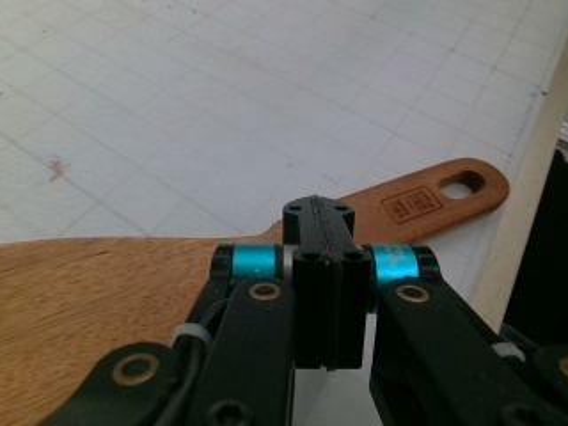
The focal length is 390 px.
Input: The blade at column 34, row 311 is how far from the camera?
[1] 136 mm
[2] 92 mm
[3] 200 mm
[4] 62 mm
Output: [2]
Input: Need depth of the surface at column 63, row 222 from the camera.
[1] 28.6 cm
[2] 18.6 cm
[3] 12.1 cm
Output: [3]
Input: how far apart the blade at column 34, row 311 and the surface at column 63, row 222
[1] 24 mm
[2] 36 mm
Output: [2]
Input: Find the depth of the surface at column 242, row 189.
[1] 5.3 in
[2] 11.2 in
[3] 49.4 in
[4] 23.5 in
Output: [1]
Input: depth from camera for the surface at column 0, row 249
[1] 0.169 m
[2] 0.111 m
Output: [2]
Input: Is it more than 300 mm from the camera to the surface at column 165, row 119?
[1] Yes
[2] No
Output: [2]
